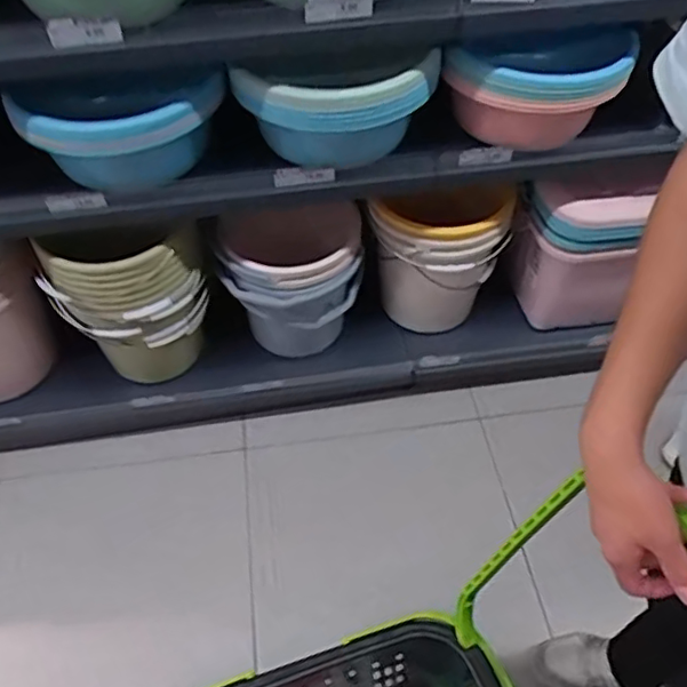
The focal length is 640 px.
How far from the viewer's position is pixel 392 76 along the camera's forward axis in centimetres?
104.2

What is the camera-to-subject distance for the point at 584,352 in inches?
68.11

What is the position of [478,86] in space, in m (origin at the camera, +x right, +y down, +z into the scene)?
(0.241, -0.462, 1.133)

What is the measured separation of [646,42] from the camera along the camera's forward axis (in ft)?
3.86

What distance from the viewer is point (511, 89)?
1129mm

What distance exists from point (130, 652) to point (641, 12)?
161.9cm

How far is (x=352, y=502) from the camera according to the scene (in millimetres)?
1618

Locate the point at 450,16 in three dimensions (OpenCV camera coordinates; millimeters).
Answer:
(169, -514, 984)

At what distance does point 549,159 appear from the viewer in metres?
1.26

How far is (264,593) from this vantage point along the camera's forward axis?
147.7 cm

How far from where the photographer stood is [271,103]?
102.9 centimetres

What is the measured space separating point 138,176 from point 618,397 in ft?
2.97

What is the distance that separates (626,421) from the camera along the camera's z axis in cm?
52.1

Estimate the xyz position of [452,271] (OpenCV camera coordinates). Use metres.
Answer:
(0.250, -0.169, 1.493)

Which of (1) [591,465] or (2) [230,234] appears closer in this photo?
(1) [591,465]

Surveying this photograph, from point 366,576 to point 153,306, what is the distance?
0.77 metres

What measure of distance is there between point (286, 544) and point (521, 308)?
0.85 meters

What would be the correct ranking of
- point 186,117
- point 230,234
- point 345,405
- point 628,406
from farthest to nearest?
point 345,405 > point 230,234 > point 186,117 > point 628,406

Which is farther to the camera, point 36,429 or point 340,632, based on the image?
point 36,429

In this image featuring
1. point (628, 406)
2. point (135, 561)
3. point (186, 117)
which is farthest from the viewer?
point (135, 561)

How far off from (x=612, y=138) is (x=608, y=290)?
1.353 ft

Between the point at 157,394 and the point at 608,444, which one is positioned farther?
the point at 157,394

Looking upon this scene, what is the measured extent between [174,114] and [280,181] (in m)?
0.23
